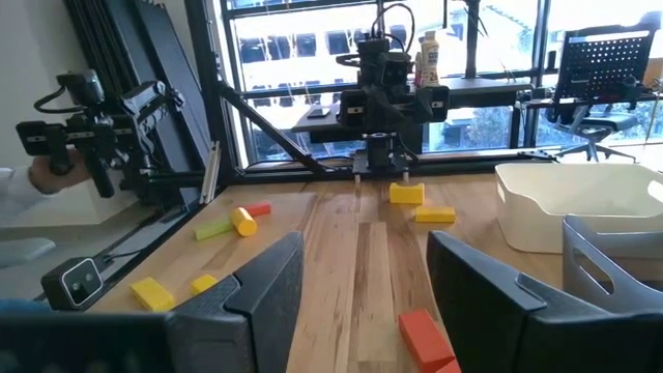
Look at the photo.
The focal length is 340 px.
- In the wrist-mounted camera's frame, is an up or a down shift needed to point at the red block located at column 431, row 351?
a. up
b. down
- b. down
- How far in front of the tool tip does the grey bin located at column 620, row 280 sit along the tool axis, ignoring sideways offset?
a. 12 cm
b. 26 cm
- a. 12 cm
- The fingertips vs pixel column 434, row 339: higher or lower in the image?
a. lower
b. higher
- b. higher
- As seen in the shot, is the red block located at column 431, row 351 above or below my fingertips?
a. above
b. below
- b. below
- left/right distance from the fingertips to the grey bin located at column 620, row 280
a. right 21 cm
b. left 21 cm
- a. right 21 cm
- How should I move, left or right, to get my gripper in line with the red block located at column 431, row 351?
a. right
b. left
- a. right
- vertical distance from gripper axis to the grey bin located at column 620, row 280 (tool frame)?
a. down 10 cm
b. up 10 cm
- a. down 10 cm
